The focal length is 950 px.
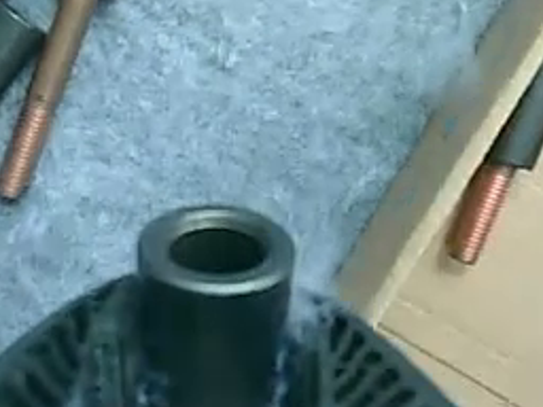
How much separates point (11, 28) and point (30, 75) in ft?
0.059

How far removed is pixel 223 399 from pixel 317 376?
0.011 metres

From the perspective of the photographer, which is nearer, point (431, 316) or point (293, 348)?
point (293, 348)

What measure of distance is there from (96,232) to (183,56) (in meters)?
0.057

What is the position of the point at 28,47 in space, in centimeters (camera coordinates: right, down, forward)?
(-6.6, -4.3, 25.8)

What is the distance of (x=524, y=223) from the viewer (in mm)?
288

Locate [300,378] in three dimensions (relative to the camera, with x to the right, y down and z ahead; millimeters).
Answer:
(3, 21, 118)

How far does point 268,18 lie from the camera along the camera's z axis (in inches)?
10.79

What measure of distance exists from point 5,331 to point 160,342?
179 millimetres

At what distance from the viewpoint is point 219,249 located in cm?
12.2

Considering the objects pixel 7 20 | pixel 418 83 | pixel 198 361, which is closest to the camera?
pixel 198 361

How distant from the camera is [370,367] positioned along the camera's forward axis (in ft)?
0.359

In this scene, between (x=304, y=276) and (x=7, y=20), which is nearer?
(x=7, y=20)

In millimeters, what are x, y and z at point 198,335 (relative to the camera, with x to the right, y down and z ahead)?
(-8, 15, 111)

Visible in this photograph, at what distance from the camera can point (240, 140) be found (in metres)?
0.278

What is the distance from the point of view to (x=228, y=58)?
0.895ft

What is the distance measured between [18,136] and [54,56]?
2.5 cm

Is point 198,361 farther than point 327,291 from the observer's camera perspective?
No

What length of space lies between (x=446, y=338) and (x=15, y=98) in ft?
0.474

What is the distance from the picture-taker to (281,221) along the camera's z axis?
28.3 centimetres

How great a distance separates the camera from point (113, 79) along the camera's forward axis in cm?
27.3

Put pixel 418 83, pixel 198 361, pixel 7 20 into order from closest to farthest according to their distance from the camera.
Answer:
pixel 198 361 < pixel 7 20 < pixel 418 83

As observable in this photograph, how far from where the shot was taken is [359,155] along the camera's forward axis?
0.926ft
